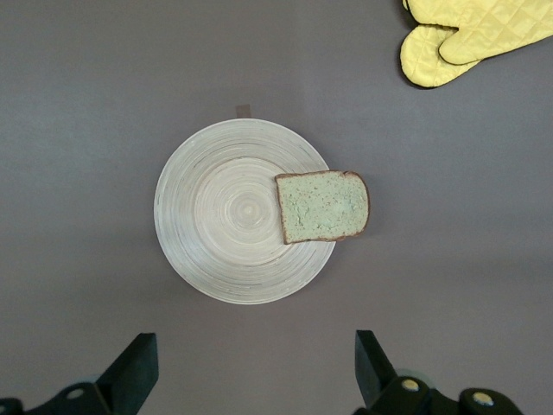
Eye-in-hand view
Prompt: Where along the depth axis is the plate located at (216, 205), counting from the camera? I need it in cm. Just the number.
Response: 56.3

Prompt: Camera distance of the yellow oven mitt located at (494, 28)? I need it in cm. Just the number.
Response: 51.2

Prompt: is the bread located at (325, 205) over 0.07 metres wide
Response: yes

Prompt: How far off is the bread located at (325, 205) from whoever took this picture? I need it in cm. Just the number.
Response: 52.5

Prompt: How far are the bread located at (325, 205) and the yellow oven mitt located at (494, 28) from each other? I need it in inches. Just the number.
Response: 14.9

